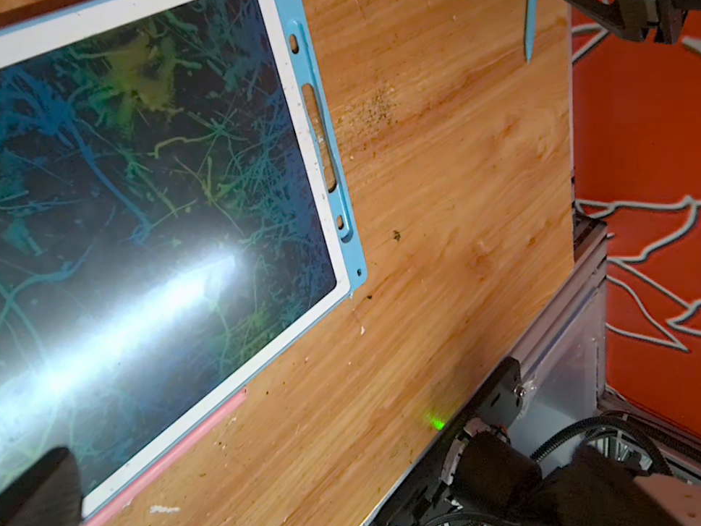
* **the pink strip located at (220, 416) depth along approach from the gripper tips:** 12 centimetres
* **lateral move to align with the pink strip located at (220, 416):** left 5 centimetres
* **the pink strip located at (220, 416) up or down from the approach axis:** down
